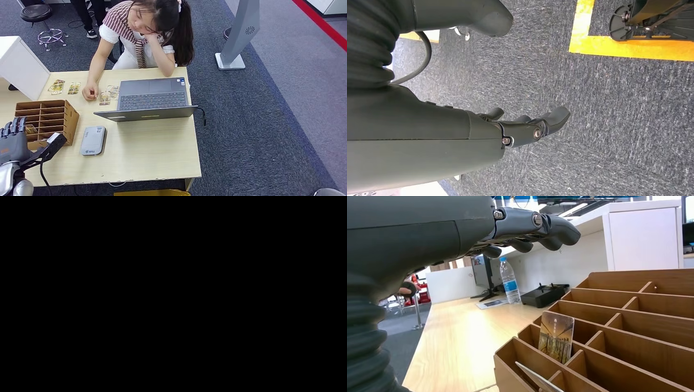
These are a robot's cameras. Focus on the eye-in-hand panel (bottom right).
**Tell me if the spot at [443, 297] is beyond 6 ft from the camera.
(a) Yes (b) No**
b

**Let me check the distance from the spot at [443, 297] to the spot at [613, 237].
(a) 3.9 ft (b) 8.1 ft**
a

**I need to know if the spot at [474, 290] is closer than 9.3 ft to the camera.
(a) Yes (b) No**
a

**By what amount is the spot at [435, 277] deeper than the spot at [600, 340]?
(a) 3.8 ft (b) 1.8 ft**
a

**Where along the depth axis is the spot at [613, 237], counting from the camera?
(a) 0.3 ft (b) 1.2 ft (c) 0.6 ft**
b

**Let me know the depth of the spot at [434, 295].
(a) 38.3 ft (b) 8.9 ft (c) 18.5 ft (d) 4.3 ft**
d

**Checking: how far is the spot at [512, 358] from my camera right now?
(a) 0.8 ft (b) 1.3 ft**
a

